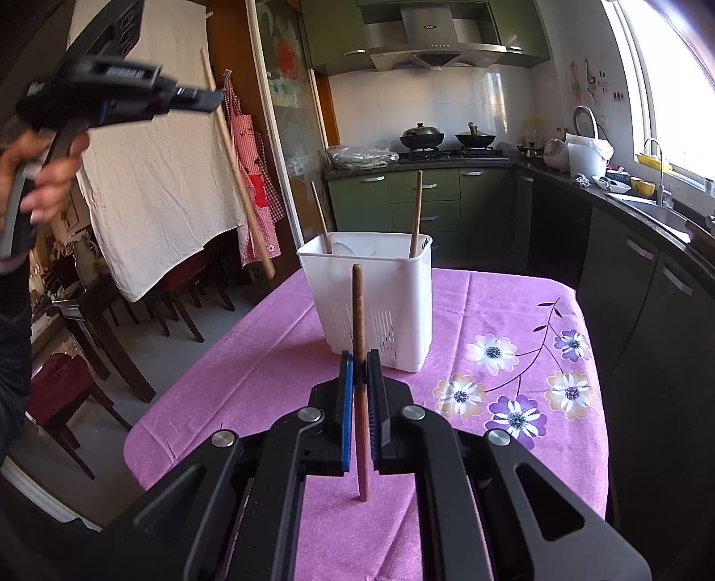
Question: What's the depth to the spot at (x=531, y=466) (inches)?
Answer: 2 in

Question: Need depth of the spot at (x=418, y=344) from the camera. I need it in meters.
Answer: 0.30 m

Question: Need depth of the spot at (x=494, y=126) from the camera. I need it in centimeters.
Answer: 171 cm

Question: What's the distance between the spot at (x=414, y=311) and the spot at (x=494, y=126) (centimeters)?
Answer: 226 cm

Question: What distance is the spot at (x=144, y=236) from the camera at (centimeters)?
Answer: 78 cm

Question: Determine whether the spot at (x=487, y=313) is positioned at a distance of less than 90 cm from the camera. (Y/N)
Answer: Y

